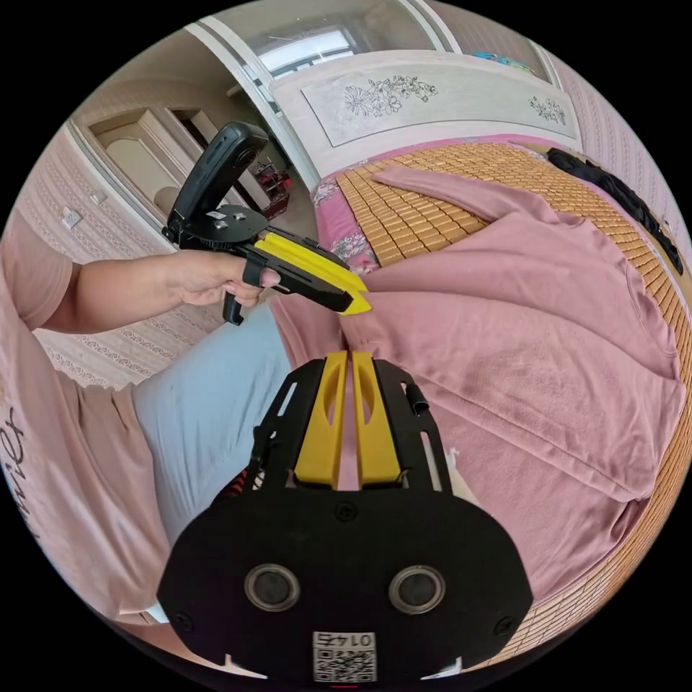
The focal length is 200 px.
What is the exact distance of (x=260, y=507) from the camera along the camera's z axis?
0.142ft

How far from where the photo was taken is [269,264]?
127 mm

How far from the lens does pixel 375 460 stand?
0.062m

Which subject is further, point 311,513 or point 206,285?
point 206,285

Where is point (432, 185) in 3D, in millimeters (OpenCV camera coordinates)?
(165, -326, 290)

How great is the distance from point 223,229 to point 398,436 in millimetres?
175

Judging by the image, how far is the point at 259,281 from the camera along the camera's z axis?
13.4 cm

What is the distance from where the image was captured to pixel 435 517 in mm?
40

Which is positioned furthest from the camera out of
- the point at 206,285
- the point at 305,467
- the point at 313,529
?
the point at 206,285

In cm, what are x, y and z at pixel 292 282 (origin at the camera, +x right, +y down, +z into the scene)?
(-4.0, -5.2, 13.7)

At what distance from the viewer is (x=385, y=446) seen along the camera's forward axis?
0.219ft

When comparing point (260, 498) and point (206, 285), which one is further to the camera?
point (206, 285)

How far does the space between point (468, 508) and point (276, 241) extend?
188 millimetres

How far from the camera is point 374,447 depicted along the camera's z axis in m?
0.066

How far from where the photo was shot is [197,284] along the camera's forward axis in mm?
128

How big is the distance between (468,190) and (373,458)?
43.5 centimetres

